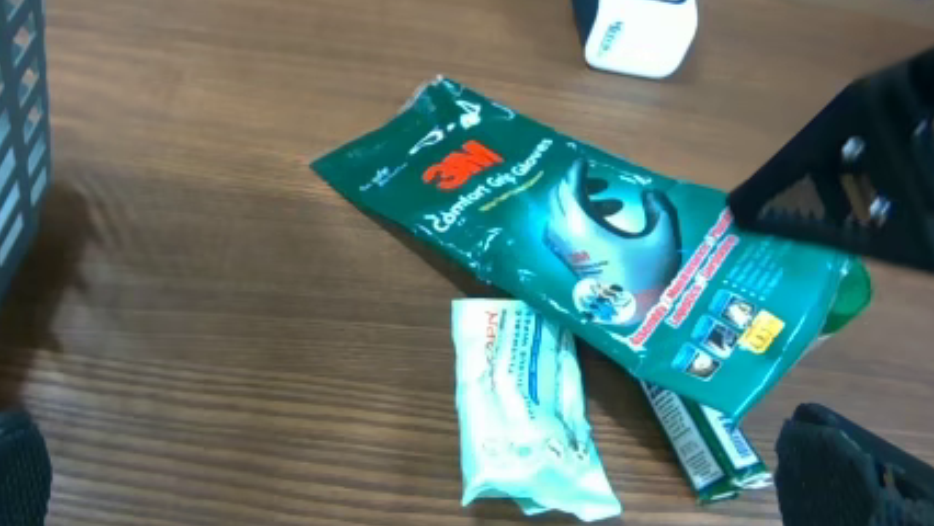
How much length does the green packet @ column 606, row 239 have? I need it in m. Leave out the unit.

0.293

